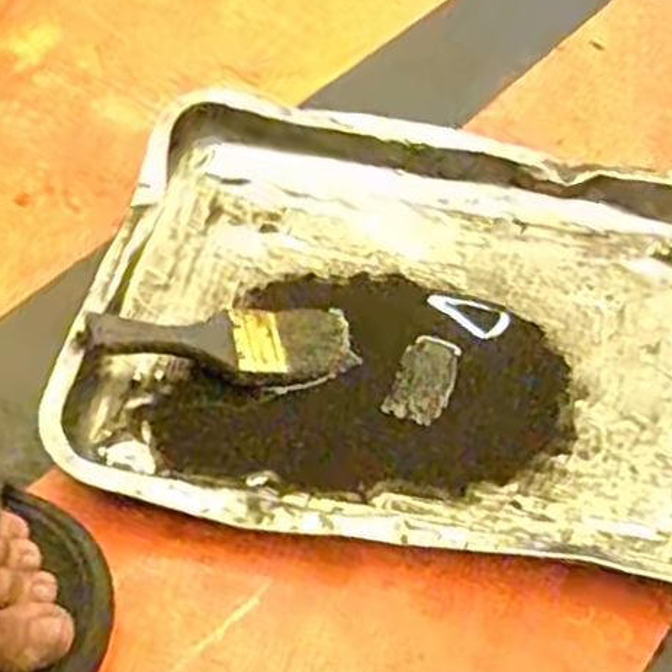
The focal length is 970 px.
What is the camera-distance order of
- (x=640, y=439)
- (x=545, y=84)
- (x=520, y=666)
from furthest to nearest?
(x=545, y=84) → (x=640, y=439) → (x=520, y=666)

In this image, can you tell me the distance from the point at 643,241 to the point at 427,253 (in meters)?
0.140

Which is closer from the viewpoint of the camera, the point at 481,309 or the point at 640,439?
the point at 640,439

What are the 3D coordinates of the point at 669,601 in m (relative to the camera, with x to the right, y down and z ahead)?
(0.173, 0.138, 0.494)

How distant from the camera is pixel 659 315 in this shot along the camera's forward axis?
1.953 feet

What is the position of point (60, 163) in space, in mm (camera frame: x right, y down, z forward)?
(-188, -118, 669)

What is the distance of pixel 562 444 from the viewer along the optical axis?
1.796ft

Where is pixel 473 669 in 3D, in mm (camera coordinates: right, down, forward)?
(67, 163, 465)

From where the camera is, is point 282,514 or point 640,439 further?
point 640,439

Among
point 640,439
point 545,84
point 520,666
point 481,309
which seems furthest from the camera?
point 545,84

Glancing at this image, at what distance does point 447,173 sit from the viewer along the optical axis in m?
0.638

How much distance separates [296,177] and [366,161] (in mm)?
47

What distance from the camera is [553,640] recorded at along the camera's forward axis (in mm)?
476

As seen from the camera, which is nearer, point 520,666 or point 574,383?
point 520,666

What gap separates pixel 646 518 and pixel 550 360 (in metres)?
0.116

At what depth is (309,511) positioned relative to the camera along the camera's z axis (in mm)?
480

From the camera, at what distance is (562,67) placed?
0.774m

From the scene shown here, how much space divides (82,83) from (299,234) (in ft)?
0.704

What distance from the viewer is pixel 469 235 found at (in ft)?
2.060

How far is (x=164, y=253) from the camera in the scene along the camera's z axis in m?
0.599

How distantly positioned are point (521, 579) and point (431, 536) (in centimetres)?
5.9

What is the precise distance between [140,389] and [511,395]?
215 millimetres

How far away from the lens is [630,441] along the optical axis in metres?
0.545
